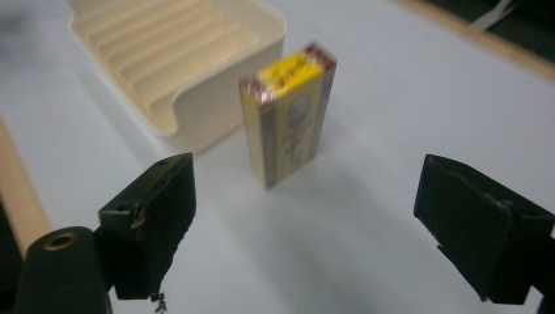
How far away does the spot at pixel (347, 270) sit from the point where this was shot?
~22.7cm
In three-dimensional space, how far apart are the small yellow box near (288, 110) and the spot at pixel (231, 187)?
~11.4cm
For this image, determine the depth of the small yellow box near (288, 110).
~18.2cm
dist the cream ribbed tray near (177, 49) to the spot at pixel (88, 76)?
~14.6cm
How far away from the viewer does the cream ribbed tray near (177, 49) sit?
~28.2cm
